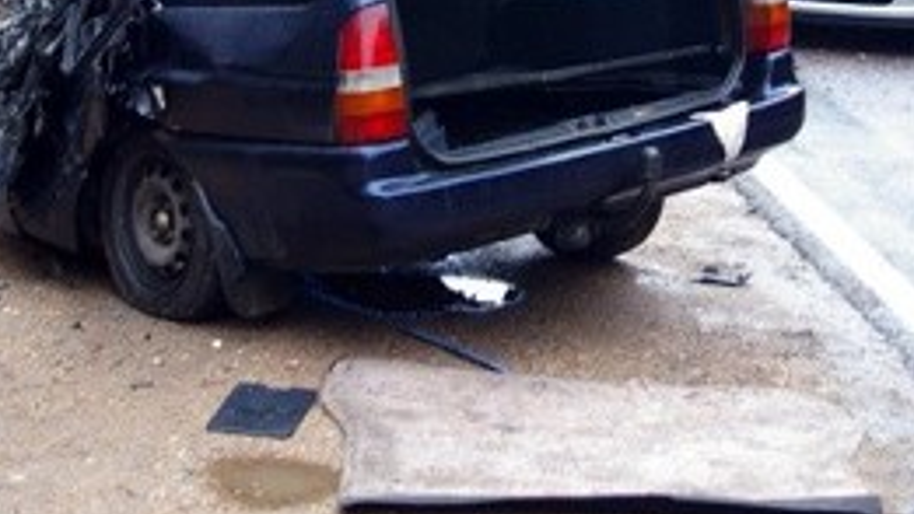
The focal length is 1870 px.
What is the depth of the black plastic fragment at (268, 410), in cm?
509.8
